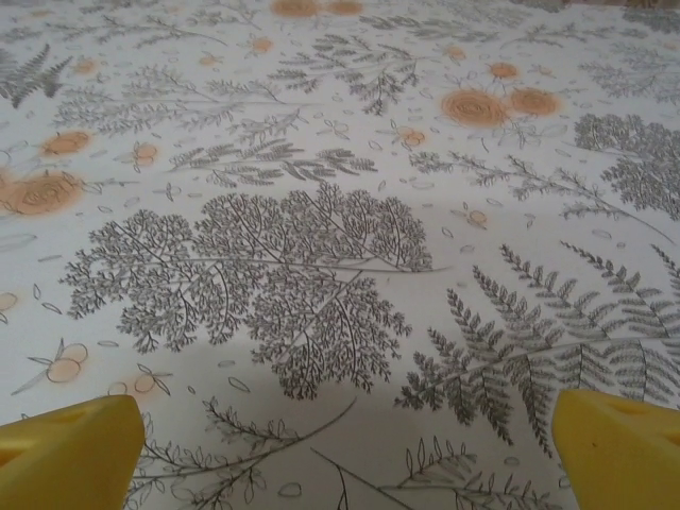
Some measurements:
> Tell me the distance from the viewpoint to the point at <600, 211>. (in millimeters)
206 millimeters, roughly.
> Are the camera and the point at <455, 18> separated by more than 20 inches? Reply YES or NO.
NO
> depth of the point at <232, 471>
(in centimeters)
About 13.0 centimeters.
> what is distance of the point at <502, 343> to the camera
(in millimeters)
Around 160 millimeters.
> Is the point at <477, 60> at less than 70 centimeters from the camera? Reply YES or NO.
YES
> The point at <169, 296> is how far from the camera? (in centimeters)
The depth is 16.8 centimeters.
